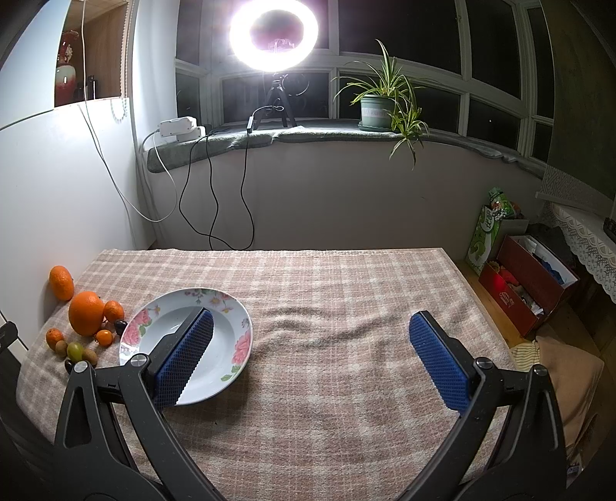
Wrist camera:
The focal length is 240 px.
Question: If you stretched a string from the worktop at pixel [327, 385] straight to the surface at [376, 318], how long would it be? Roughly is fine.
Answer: Approximately 0.12 meters

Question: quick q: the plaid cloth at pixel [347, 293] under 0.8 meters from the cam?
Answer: Yes

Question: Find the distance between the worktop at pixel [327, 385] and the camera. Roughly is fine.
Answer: Approximately 0.22 meters

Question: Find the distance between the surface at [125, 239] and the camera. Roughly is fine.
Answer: Approximately 0.56 meters

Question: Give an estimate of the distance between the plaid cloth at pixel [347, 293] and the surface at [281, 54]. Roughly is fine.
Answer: Approximately 0.71 meters

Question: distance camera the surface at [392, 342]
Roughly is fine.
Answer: Approximately 0.26 meters

